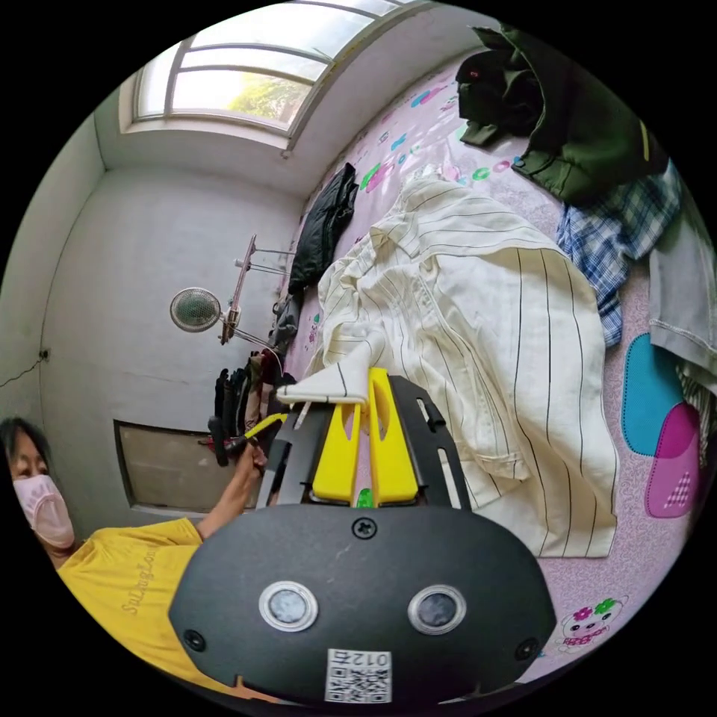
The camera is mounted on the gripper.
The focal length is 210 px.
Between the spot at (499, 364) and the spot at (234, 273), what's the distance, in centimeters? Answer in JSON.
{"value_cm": 176.7}
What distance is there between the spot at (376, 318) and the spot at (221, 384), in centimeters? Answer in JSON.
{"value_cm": 103.9}
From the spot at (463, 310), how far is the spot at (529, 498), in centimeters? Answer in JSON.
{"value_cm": 21.5}
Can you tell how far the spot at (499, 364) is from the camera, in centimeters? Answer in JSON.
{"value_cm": 15.4}
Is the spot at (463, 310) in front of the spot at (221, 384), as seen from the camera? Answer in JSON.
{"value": true}
